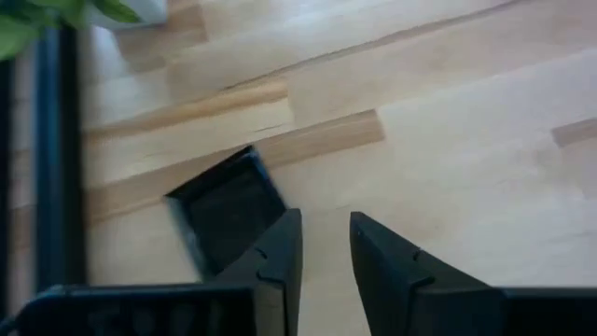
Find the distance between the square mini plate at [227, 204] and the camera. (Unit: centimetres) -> About 18.1 centimetres.
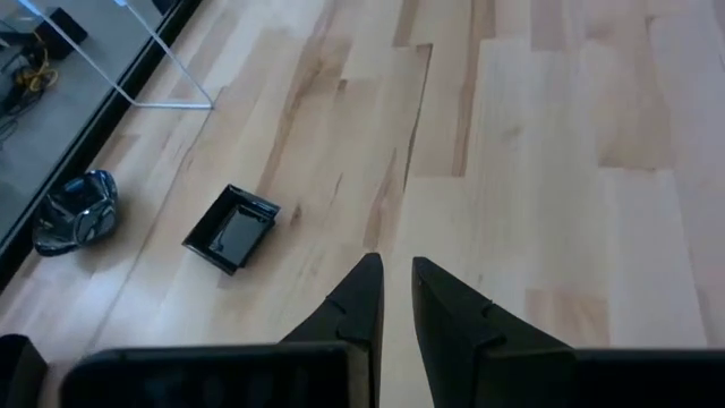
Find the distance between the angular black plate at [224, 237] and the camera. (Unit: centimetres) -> About 29.5 centimetres.
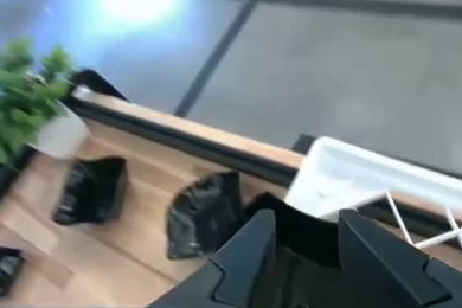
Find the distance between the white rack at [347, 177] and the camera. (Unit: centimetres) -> About 23.2 centimetres.
